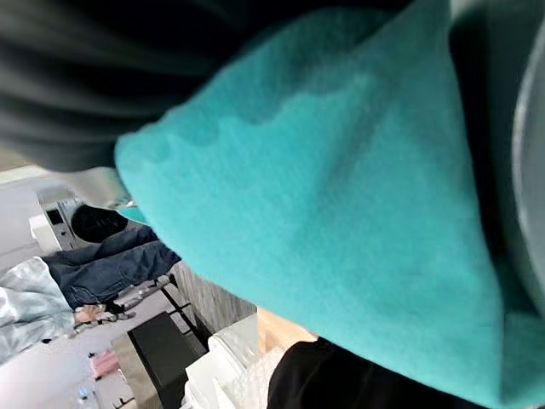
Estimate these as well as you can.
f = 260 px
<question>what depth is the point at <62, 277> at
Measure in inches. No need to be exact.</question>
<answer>45 in</answer>
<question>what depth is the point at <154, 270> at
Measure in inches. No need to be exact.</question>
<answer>55 in</answer>
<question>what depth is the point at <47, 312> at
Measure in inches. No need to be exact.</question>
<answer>43 in</answer>
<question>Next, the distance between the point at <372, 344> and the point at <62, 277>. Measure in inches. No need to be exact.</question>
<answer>57 in</answer>
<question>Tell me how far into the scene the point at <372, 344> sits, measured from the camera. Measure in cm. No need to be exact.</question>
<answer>6 cm</answer>
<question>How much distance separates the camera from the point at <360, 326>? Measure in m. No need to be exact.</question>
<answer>0.06 m</answer>
